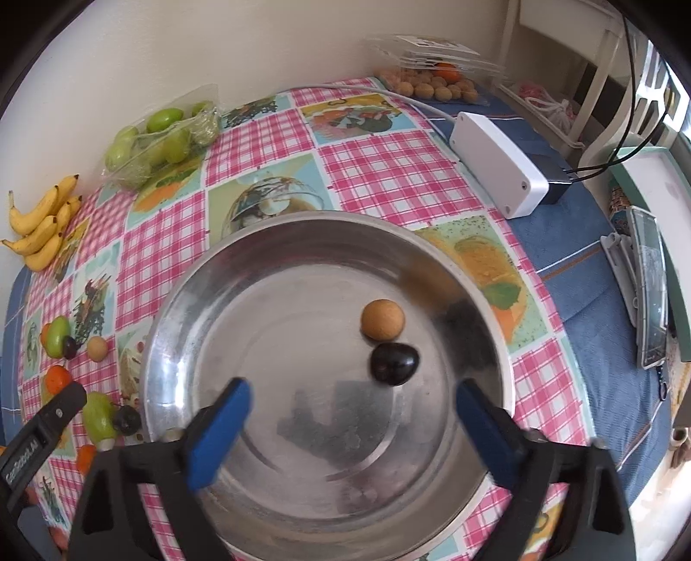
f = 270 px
Prompt: Where in the image can you see a dark fruit?
Response: (394, 364)

Prompt: Do you see a tan ball fruit anywhere? (Y/N)
Response: Y

Prompt: How much distance lies between the spot at pixel (503, 141) and the spot at pixel (393, 234), point to point? Reply in plain English.
Response: Straight-line distance, the spot at pixel (503, 141) to the spot at pixel (393, 234): 154mm.

Prompt: Give the pixel coordinates of the big metal bowl.
Response: (182, 311)

